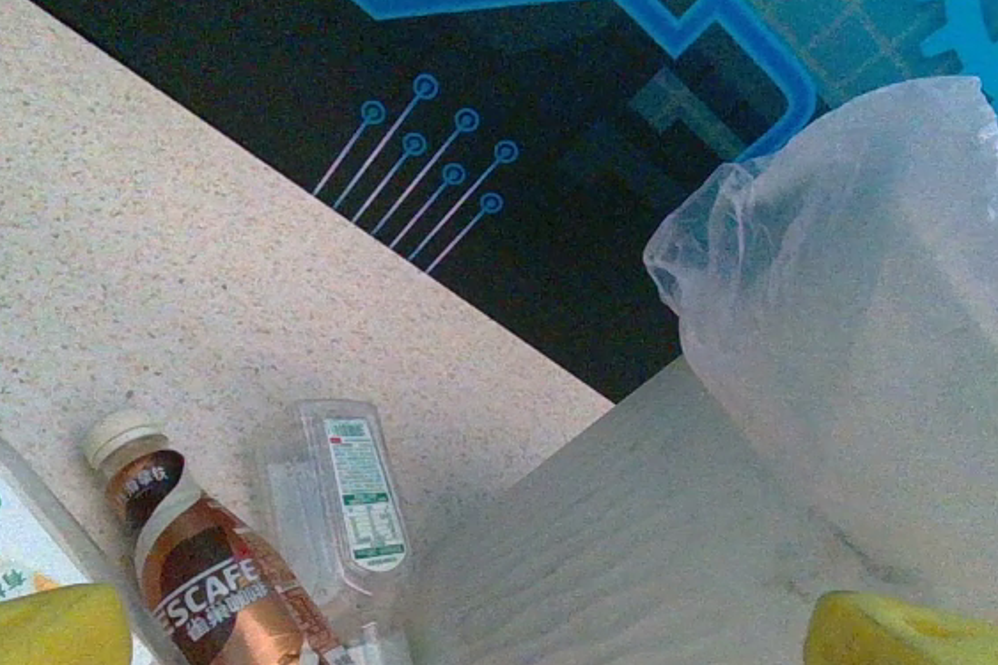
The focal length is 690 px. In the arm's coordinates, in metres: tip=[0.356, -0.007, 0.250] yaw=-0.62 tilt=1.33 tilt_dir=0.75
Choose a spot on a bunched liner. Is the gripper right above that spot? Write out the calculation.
Bunched liner: pixel (881, 300)
Going straight down, the gripper lands: below the picture
Offset right in the picture ≈ 0.101 m
Offset up in the picture ≈ 0.099 m
Picture right, in the arm's axes = (cos(yaw), sin(yaw)) = (cos(-0.62), sin(-0.62)) = (0.814, -0.581)
Picture up, in the arm's axes = (-sin(yaw), cos(yaw)) = (0.581, 0.814)
Move = offset right × picture right + offset up × picture up = 0.101 × (0.814, -0.581) + 0.099 × (0.581, 0.814) = (0.140, 0.022) m
Target = tip + move = (0.356, -0.007) + (0.140, 0.022) = (0.496, 0.015) m
Length of the move = √(0.140² + 0.022²) = 0.142 m
Lined up (within 0.02 m)? 0.142 ≥ 0.02, so no
